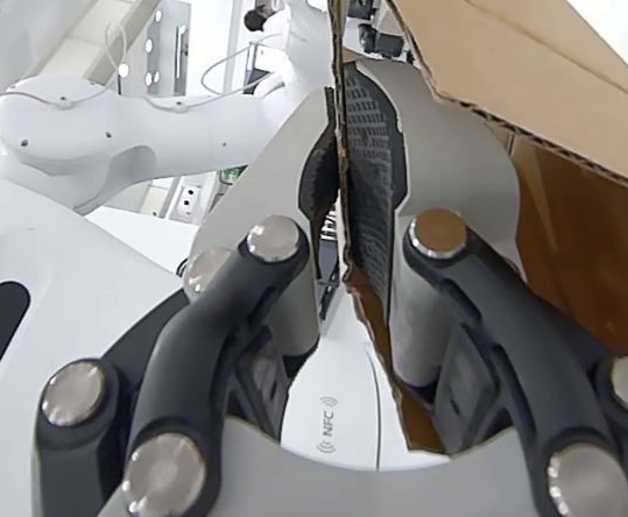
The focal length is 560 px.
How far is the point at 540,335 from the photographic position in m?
0.073

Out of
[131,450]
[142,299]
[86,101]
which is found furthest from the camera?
[86,101]

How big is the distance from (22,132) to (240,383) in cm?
50.6

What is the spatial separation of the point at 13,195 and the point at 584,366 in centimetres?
44.5

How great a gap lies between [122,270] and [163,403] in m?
0.392

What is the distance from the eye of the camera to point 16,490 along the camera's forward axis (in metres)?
0.356

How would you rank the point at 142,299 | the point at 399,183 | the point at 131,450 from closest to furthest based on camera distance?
the point at 131,450 < the point at 399,183 < the point at 142,299

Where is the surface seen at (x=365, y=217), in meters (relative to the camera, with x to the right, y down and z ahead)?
(0.009, -0.007, 0.114)

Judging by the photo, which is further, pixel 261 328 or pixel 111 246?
pixel 111 246

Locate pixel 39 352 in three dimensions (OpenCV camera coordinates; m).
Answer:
(-0.166, 0.054, 0.385)

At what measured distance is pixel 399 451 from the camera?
1.406 feet

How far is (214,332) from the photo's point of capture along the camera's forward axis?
8.0 centimetres

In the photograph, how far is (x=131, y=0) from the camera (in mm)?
6023

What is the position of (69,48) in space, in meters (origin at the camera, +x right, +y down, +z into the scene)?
(-2.586, -2.122, 5.797)

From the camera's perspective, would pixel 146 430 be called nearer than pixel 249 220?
Yes

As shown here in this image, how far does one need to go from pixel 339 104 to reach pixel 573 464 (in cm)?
8.0

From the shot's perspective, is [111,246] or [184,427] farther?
[111,246]

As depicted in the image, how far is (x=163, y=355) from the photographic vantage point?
78 millimetres

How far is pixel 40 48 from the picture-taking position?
5.639m

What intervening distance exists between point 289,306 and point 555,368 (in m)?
0.039

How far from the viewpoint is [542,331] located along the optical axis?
7.3cm

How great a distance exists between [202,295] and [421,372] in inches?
1.43

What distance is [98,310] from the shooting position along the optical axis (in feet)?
1.370
